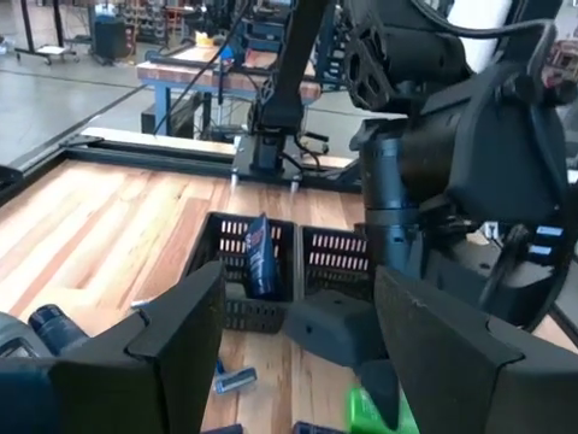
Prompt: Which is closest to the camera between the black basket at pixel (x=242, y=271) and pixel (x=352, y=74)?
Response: pixel (x=352, y=74)

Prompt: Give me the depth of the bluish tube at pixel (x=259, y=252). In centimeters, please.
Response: about 43.3 centimeters

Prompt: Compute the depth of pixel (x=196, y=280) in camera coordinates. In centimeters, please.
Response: about 9.2 centimeters

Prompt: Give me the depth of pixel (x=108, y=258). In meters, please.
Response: about 0.454 meters

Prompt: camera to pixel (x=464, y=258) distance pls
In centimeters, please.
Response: about 24.6 centimeters

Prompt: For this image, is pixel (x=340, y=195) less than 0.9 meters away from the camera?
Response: yep

